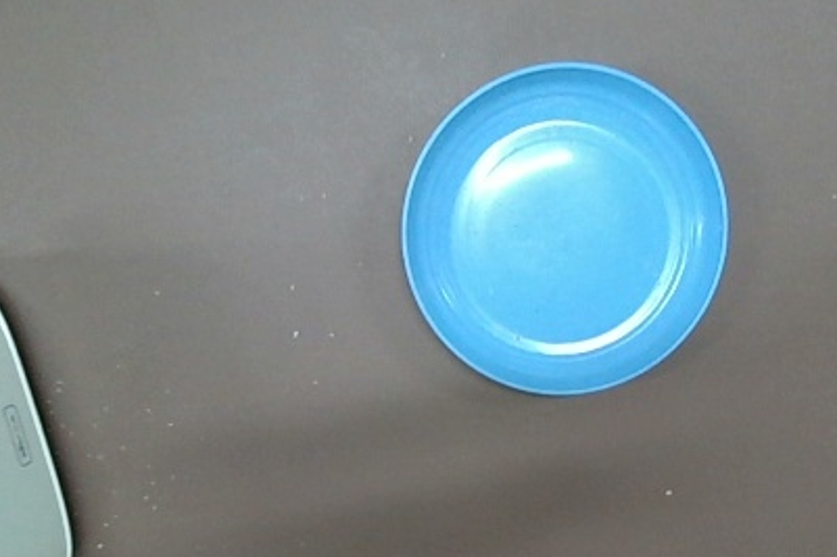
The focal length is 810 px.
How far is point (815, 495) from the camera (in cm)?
55.0
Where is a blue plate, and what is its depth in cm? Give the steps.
Position in the image: (568, 213)
Opposite edges: (565, 63), (565, 393)
Size in pixels = 393 - 63 = 330 px
Real size: about 19.8 cm
Depth = focal length * real size / size in pixels = 810 * 19.8 / 330 = 48.6 cm
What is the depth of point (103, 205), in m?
0.499
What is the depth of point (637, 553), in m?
0.555
